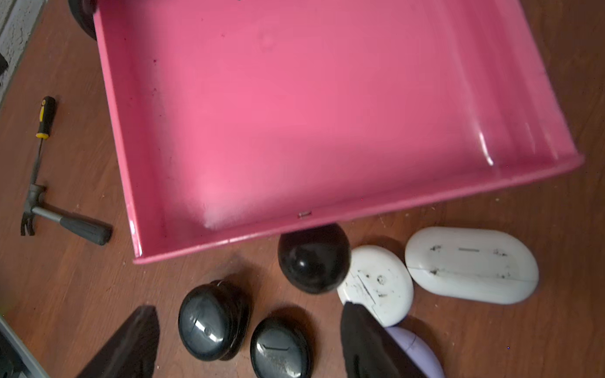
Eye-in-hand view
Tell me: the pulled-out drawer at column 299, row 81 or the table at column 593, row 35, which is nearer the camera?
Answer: The pulled-out drawer.
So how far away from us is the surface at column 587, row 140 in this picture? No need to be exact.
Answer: Roughly 218 millimetres.
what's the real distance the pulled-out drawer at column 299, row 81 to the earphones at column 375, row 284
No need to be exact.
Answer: Roughly 140 millimetres.
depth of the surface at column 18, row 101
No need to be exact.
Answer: Roughly 407 millimetres.
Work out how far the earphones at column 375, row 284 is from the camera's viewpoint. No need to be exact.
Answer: Roughly 216 millimetres.
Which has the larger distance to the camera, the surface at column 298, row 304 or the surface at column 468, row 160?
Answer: The surface at column 298, row 304.
